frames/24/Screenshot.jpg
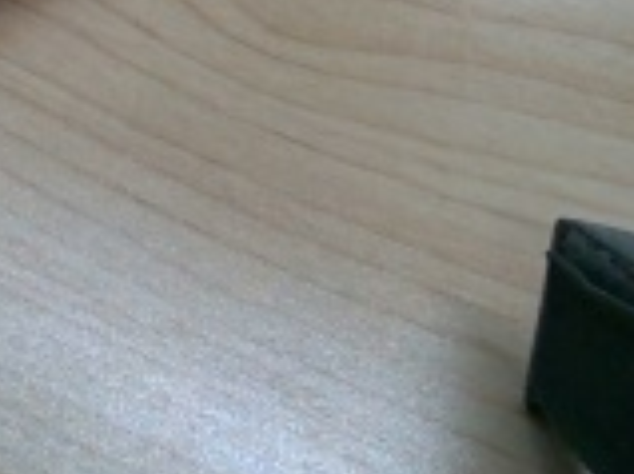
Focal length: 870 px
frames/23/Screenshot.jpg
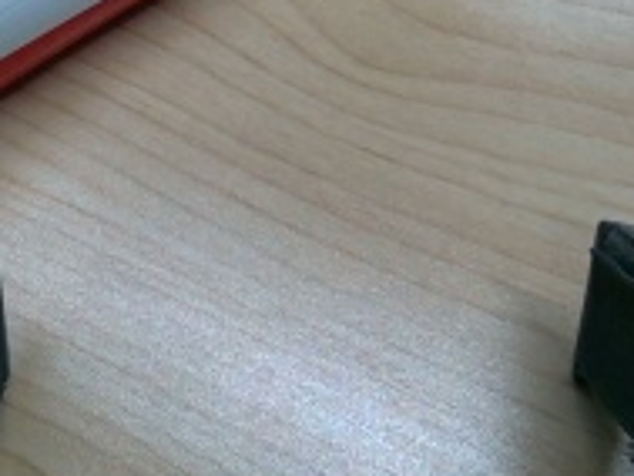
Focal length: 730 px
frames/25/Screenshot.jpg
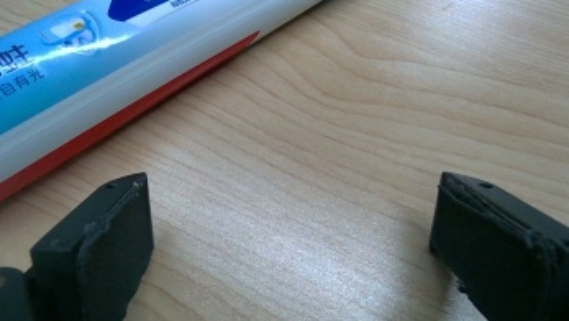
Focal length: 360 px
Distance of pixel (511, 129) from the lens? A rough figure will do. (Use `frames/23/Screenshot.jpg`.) Depth: 13 cm.
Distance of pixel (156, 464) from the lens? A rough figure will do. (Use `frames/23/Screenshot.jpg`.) The camera is 10 cm from pixel (156, 464).
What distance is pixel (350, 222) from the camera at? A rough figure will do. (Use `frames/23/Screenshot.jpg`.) 12 cm from the camera.
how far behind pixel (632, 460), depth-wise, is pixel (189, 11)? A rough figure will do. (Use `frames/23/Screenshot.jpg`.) The gap is 3 cm.
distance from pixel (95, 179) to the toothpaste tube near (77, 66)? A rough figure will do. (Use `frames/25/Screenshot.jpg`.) Best guess: 4 cm.
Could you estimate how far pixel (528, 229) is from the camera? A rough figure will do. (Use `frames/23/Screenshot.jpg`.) It's 12 cm away.
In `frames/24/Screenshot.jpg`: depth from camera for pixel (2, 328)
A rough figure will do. That's 10 cm.
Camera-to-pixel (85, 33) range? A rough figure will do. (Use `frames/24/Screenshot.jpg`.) Roughly 13 cm from the viewpoint.
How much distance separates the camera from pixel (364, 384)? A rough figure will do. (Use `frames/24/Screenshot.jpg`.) That's 11 cm.
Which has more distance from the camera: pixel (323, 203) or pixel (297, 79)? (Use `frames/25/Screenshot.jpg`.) Pixel (297, 79) is further away.
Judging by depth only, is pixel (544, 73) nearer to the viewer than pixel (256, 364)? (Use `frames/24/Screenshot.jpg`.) No
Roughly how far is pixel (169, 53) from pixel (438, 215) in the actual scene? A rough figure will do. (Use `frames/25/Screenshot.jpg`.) About 9 cm, straight-line.
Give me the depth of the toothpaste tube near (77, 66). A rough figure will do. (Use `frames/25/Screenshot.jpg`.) Estimated at 10 cm.
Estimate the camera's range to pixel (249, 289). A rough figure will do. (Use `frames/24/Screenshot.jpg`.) It's about 11 cm away.
